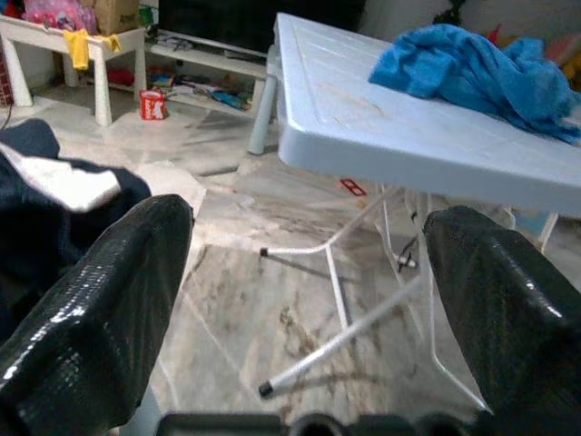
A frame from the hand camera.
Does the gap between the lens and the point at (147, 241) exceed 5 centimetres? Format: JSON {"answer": true}
